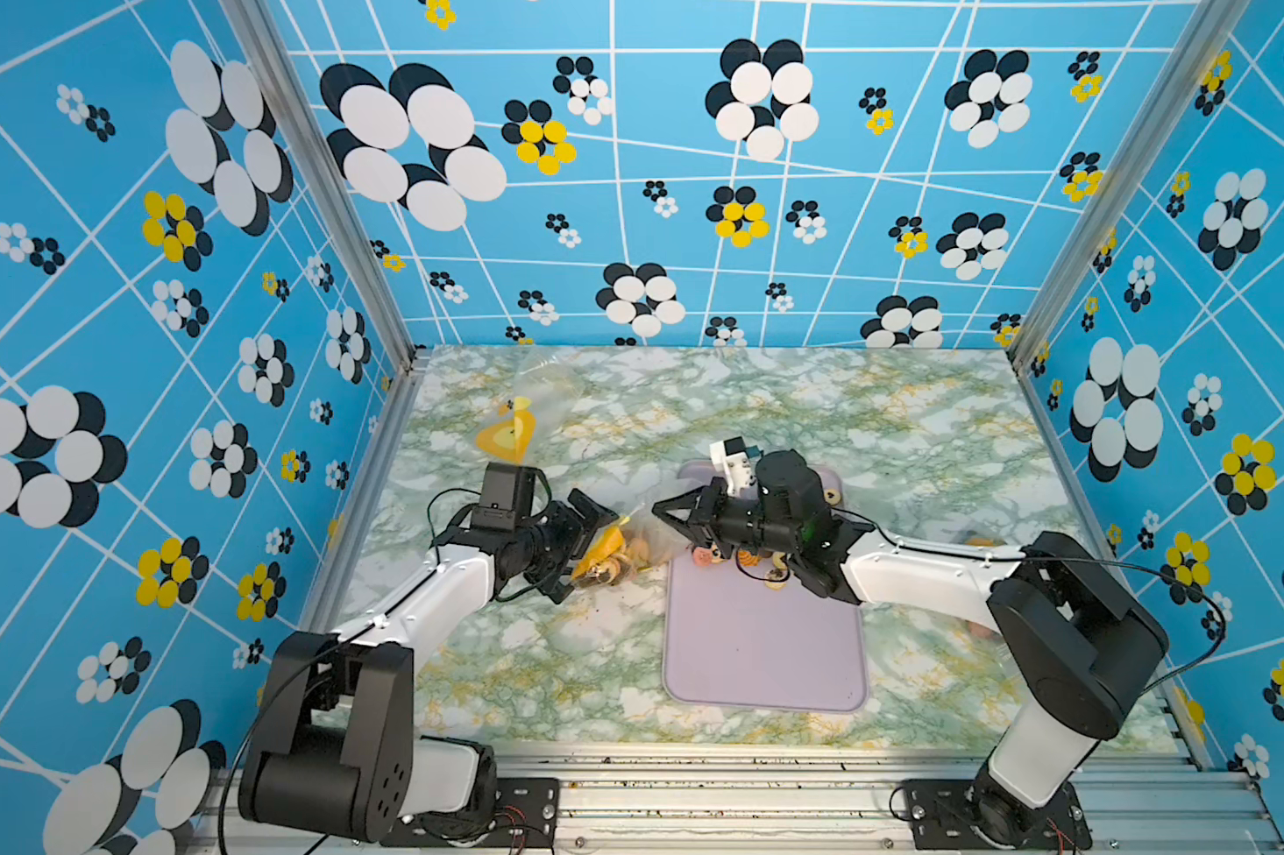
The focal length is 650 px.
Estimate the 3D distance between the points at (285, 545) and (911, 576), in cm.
83.5
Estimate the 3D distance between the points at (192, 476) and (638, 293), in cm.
71.7
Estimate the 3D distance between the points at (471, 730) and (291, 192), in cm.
78.0
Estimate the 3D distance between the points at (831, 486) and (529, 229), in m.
0.648
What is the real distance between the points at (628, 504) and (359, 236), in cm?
61.7
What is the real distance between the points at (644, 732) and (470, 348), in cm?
76.7
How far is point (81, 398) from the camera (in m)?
0.598
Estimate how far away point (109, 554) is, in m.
0.630
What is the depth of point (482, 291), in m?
1.164
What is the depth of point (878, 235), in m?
1.087
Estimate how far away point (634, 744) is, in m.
0.809
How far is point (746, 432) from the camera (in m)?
1.117
